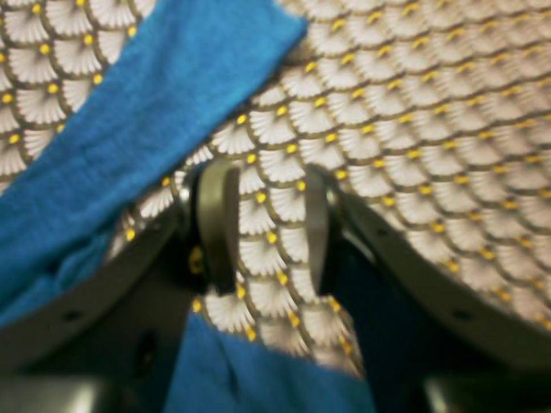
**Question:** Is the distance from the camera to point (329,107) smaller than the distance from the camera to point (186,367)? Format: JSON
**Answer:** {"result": false}

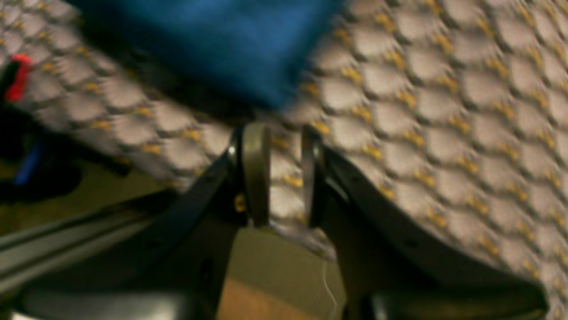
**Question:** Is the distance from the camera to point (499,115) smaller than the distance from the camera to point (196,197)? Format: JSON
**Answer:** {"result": false}

